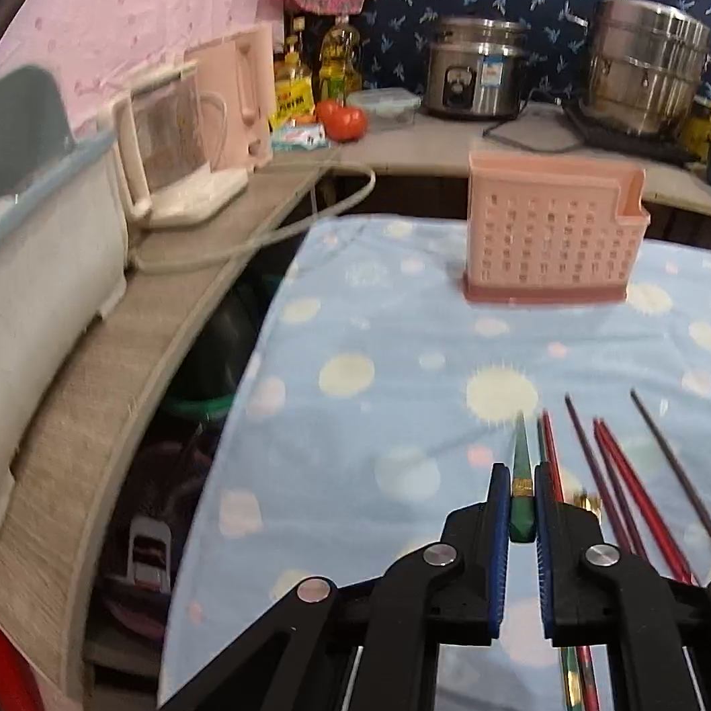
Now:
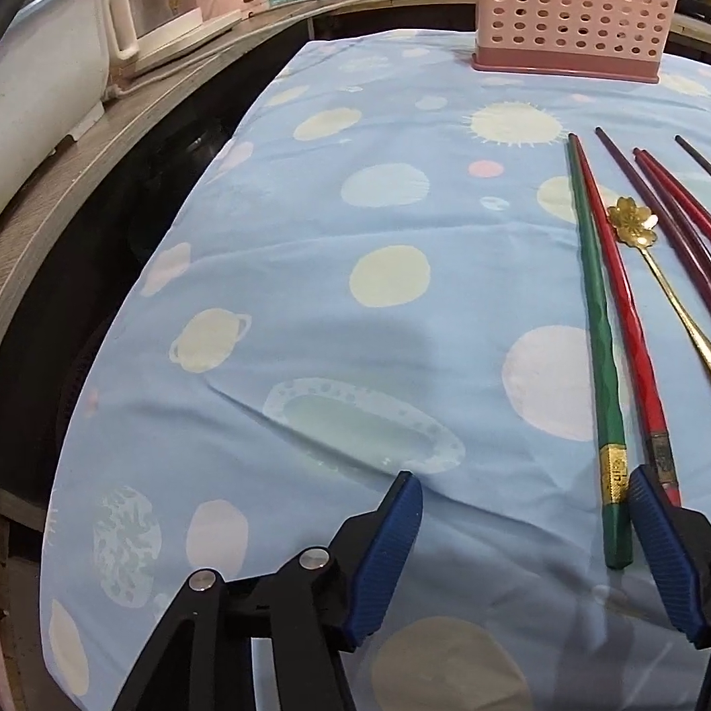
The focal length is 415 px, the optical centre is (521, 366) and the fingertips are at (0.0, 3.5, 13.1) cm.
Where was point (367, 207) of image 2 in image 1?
[397, 498]
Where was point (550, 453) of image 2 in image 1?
[525, 673]
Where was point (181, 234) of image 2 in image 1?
[240, 476]
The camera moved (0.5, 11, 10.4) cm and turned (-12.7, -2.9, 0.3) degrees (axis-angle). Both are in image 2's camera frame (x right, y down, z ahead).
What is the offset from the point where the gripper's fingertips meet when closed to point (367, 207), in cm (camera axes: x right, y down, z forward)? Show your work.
Match in image 1: (397, 498)
Lens distortion: too large to triangulate
Estimated depth ≈ 18.9 cm
Right of the camera ≈ -7.8 cm
Down from the camera ≈ -8.1 cm
From the fingertips = (right, down, depth) - fingertips = (-7.8, -8.1, 18.9) - (0.0, 3.5, 13.1) = (-7.8, -11.6, 5.8) cm
Between the fingers? no
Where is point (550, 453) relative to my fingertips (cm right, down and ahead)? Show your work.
Match in image 1: (525, 673)
Lens distortion: too large to triangulate
Estimated depth ≈ 13.2 cm
Right of the camera = (x - centre x) · depth / focal length = (550 - 521) · 13.2 / 415 = 0.9 cm
Down from the camera = (y - centre y) · depth / focal length = (453 - 366) · 13.2 / 415 = 2.8 cm
From the fingertips = (right, down, depth) - fingertips = (0.9, 2.8, 13.2) - (0.0, 3.5, 13.1) = (0.9, -0.7, 0.1) cm
Between the fingers? yes
